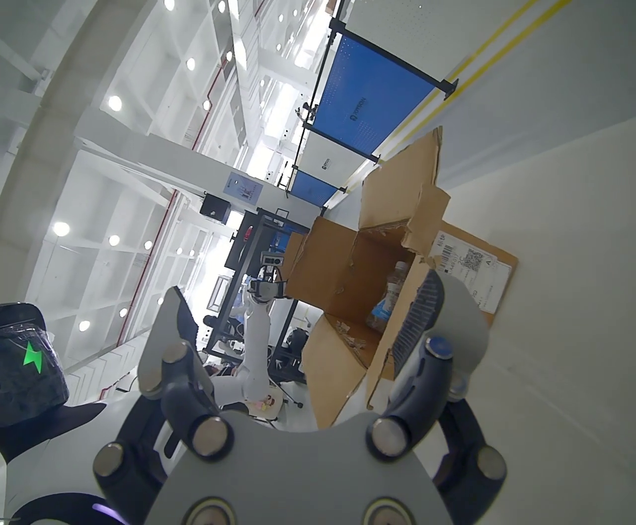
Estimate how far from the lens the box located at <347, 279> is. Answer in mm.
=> approx. 626 mm
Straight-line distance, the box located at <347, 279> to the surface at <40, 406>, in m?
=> approx. 0.640 m
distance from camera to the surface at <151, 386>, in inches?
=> approx. 2.8 in
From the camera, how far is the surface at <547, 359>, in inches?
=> approx. 10.1 in
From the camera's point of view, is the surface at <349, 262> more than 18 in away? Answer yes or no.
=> yes
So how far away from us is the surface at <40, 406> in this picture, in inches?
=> approx. 14.8 in
